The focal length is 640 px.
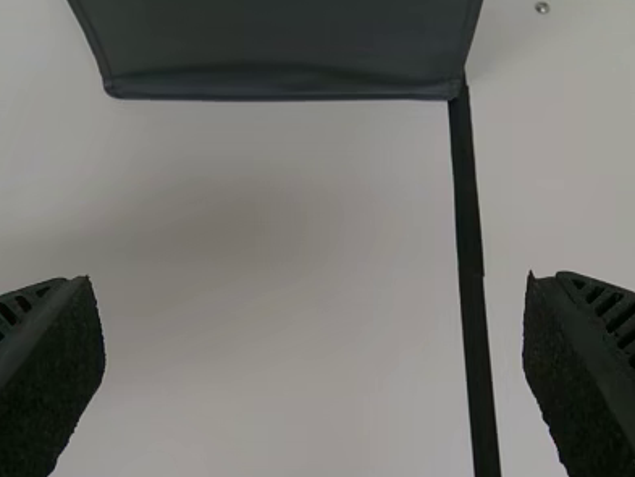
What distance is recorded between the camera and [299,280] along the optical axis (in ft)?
1.53

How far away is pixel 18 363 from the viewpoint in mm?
90

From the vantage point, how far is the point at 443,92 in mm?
532

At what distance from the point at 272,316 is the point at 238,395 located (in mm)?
60

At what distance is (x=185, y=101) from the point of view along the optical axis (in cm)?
54.0

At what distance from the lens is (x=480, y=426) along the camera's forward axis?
1.374 ft

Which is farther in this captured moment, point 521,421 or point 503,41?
point 503,41

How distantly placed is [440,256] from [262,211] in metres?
0.14

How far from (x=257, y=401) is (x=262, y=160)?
7.54 inches

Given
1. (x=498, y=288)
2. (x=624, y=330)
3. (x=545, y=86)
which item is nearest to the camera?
(x=624, y=330)

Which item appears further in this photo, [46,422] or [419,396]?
[419,396]

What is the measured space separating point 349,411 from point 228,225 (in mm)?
166

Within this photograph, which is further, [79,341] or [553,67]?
[553,67]

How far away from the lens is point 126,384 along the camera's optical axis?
436mm

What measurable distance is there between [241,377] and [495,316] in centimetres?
18.5

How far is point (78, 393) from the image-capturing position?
0.11 metres

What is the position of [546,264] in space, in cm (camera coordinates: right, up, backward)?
(17.4, -2.0, -47.1)

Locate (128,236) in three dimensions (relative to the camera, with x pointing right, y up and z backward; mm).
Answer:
(-141, 1, -484)

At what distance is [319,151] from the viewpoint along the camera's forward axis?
51.7 cm

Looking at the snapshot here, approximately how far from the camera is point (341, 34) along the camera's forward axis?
47.1 cm

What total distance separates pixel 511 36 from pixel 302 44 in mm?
211

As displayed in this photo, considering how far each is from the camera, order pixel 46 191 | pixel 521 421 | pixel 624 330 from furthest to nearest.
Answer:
1. pixel 46 191
2. pixel 521 421
3. pixel 624 330

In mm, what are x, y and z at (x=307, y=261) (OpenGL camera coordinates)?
(-7, -17, -474)
